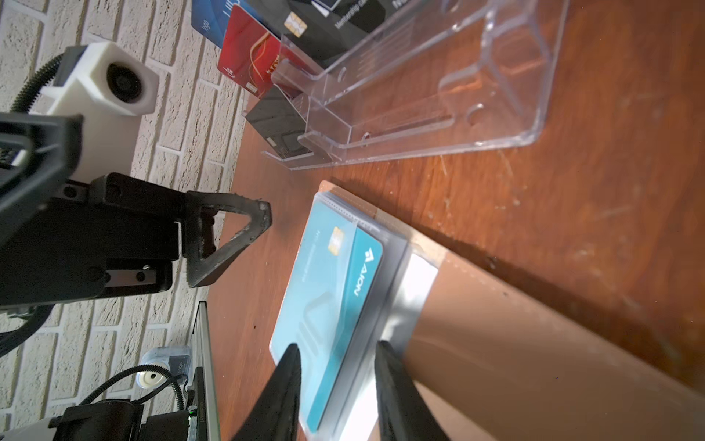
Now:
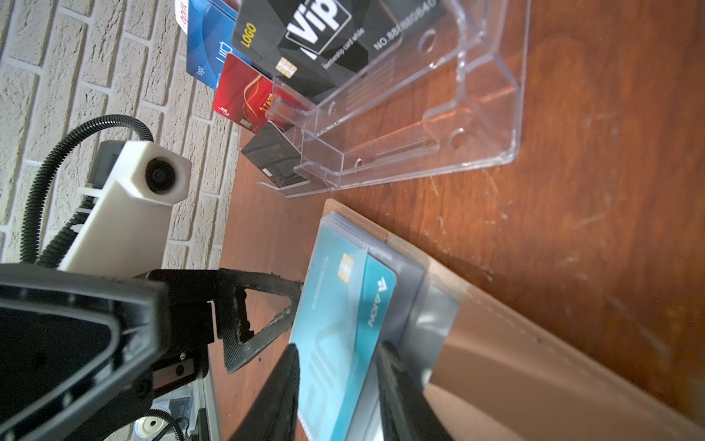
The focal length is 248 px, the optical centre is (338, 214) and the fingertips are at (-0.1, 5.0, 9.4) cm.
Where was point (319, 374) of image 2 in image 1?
[305, 342]
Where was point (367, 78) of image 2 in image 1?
[382, 41]
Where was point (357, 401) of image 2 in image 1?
[338, 370]
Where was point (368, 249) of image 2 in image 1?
[358, 222]
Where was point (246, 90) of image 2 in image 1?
[252, 50]
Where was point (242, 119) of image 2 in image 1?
[248, 82]
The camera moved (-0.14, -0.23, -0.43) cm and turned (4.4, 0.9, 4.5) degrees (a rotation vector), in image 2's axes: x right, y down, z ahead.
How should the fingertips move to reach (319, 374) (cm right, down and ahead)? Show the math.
In image 1: (305, 342)
Lens distortion: small
With the camera's turn undone = (305, 342) rotated by (-4.4, -0.9, -4.5) degrees = (311, 370)
Shift in x = 311 - 319 = -8 px, too small to triangulate
Depth by eye ≈ 11.5 cm
Right of the camera ≈ -0.8 cm
Down from the camera ≈ 6.9 cm
Offset = (right, down, depth) - fingertips = (-0.8, 6.9, 11.5) - (-0.1, 5.0, 9.4) = (-0.7, 1.9, 2.1) cm
Is that point where the fingertips would close? no
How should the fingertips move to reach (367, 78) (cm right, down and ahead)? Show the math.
In image 1: (382, 41)
Lens distortion: small, but non-square pixels can throw off triangulation
Depth by eye ≈ 11.1 cm
Right of the camera ≈ 1.3 cm
Down from the camera ≈ -5.7 cm
Offset = (right, down, depth) - fingertips = (1.3, -5.7, 11.1) - (-0.1, 5.0, 9.4) = (1.4, -10.7, 1.7) cm
Is that point where the fingertips would close? no
